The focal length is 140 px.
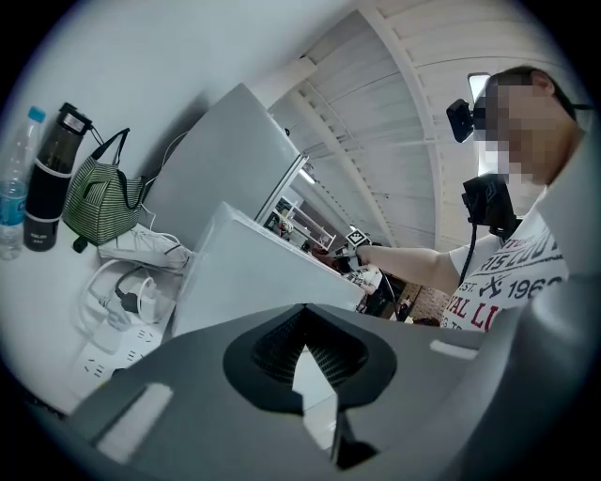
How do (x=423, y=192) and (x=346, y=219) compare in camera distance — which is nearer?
(x=423, y=192)

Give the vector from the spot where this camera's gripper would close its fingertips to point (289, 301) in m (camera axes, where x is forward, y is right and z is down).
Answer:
(0.151, -0.031, 0.071)

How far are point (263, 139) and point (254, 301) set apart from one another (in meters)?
0.717

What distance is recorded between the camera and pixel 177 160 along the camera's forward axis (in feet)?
1.341

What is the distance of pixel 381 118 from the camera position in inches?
53.76

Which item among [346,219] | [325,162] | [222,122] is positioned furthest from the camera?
[346,219]

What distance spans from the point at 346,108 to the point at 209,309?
2.428 metres

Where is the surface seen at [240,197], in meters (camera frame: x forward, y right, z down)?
(0.652, -0.299, -0.195)

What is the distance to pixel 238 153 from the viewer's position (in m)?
0.563

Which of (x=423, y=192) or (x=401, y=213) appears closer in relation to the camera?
(x=423, y=192)

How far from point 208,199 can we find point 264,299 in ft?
1.802

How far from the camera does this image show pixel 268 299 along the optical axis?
0.757 ft

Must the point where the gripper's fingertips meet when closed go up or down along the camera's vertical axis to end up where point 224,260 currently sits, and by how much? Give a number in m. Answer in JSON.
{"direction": "up", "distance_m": 0.022}

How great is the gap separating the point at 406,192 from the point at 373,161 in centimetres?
89.3

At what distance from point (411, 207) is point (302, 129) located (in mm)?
2723

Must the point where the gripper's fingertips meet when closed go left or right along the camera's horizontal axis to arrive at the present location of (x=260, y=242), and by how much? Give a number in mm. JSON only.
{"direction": "left", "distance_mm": 66}

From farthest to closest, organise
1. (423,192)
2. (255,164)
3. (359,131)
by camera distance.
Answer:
(423,192)
(359,131)
(255,164)

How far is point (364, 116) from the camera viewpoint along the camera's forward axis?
1.483 meters

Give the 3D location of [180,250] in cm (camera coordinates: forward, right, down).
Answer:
(42.9, -44.6, 4.8)

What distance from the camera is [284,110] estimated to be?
205.1 cm

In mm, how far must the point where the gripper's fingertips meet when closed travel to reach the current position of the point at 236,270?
125

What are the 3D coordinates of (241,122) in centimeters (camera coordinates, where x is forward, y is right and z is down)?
(50.9, -27.0, -51.9)

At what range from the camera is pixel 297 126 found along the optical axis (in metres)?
2.321

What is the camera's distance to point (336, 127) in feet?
6.292

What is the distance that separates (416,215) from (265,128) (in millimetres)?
3428

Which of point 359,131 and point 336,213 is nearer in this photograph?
point 359,131

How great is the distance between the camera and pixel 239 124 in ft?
1.663
